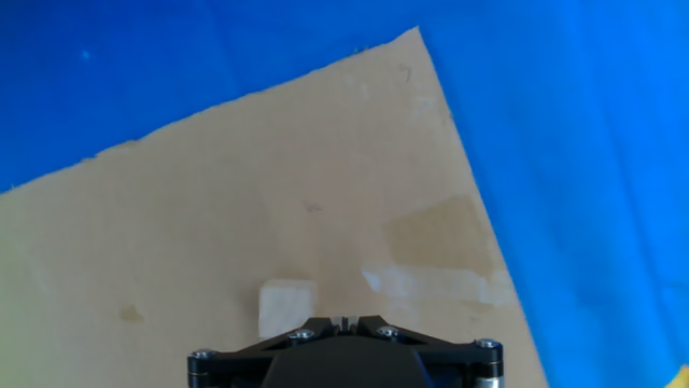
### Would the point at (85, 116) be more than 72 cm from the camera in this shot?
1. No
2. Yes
1

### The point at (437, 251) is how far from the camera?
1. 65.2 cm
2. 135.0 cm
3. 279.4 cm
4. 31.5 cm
4

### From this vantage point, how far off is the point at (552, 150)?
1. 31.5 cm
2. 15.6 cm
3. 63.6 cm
1

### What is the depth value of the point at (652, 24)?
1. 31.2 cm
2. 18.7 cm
1

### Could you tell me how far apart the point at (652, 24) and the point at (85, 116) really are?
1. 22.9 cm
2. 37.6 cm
2

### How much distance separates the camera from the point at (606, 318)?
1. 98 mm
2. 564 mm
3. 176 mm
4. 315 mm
4

